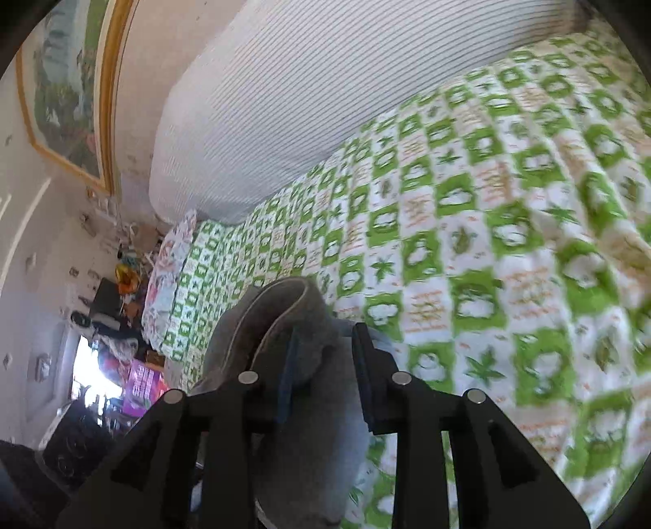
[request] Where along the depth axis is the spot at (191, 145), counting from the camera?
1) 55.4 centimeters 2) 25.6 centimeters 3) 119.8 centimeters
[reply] 1
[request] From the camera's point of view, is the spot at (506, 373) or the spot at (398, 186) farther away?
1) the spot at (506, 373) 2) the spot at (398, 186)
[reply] 2
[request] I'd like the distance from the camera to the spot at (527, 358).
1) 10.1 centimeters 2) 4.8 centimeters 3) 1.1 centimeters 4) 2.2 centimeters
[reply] 1
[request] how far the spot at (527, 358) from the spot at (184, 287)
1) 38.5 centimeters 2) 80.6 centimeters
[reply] 2
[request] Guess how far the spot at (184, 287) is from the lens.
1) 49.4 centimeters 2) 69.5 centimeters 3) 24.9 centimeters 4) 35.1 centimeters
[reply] 2
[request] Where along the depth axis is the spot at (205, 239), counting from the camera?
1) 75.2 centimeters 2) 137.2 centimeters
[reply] 1
